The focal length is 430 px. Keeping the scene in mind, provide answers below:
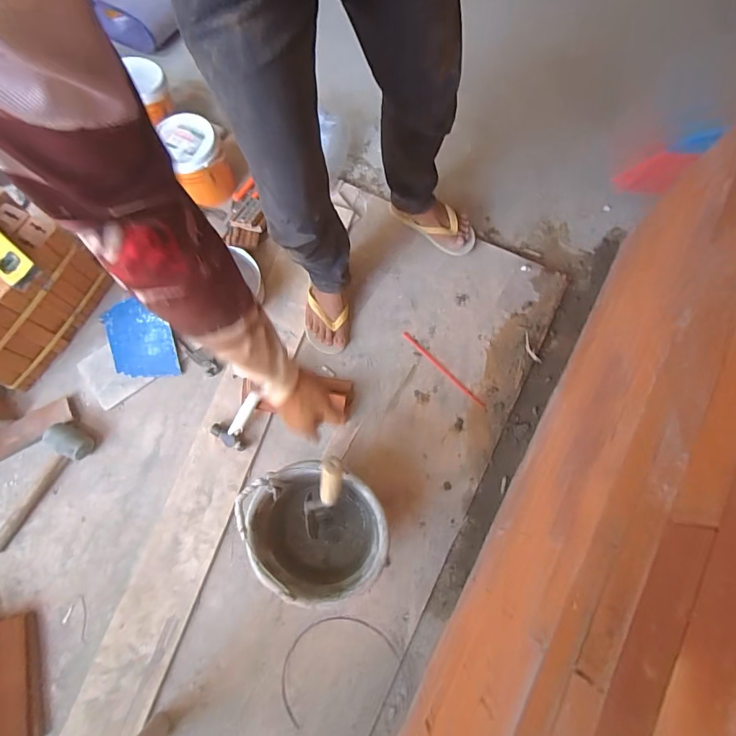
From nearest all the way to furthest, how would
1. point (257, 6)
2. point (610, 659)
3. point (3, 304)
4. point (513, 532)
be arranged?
point (610, 659) < point (257, 6) < point (513, 532) < point (3, 304)

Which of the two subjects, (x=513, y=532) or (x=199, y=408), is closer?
(x=513, y=532)

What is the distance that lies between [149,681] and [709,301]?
1.150 metres

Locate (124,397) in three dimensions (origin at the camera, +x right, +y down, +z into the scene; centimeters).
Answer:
(-57.9, 7.1, 101.0)

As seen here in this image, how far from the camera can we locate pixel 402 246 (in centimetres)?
114.4

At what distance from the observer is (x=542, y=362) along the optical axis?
1.038 m

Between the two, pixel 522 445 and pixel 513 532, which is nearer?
pixel 513 532

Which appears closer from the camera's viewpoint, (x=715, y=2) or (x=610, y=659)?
(x=610, y=659)

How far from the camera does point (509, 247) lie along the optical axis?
3.677ft

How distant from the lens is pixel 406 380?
1.025 meters

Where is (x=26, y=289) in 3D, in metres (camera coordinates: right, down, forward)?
(-0.678, -0.155, 0.844)

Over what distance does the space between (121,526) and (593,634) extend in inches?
36.29

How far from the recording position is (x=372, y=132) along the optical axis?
124.2 centimetres

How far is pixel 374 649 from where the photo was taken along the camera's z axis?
85.6 centimetres

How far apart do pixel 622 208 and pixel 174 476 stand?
1332 millimetres

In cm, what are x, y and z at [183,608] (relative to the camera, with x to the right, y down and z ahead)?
(-38.0, 49.7, 87.7)

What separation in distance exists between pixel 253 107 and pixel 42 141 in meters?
0.303

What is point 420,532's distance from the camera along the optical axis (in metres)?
0.914

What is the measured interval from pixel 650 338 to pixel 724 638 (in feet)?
1.530

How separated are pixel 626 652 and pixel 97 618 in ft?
3.180

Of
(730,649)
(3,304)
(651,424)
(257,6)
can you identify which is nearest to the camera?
(730,649)

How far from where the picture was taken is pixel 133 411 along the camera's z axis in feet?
3.292

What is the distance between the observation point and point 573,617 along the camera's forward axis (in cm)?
47.4
